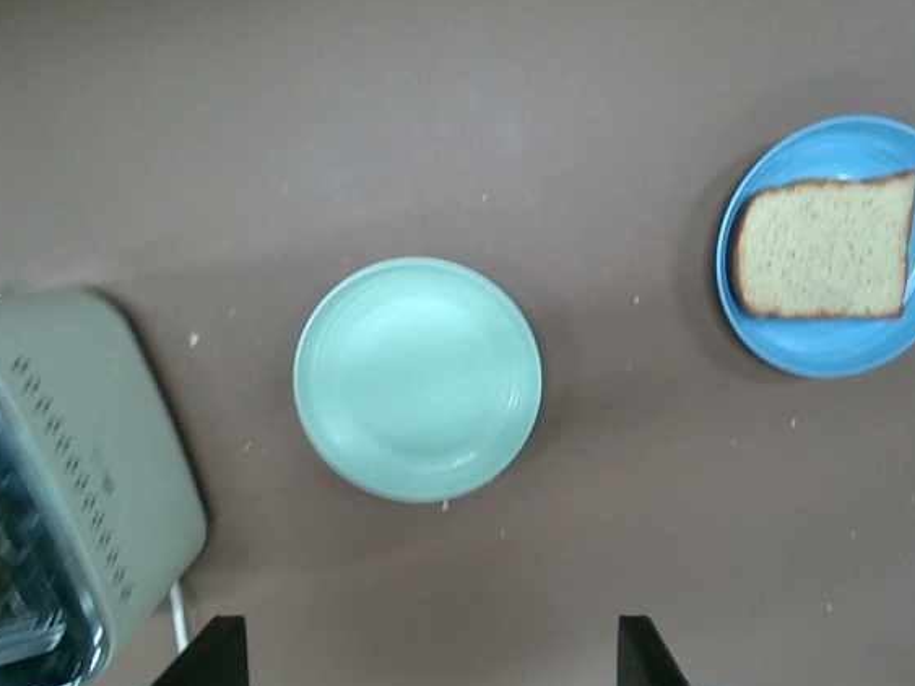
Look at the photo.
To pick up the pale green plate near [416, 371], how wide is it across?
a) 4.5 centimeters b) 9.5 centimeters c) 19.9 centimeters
c) 19.9 centimeters
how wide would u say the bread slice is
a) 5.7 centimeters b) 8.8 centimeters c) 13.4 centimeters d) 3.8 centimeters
c) 13.4 centimeters
